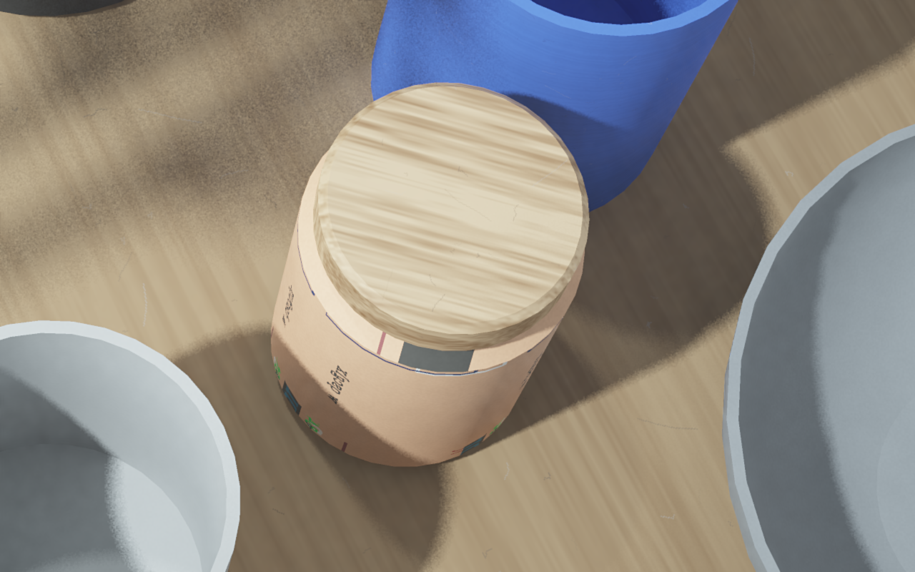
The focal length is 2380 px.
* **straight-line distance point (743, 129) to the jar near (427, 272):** 172 millimeters.
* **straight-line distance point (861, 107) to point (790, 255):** 88 millimeters.
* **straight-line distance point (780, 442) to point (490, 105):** 134 millimeters.
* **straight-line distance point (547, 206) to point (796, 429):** 123 millimeters.
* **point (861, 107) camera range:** 696 millimeters.
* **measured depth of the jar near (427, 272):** 545 millimeters.
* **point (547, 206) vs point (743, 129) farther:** Point (743, 129).
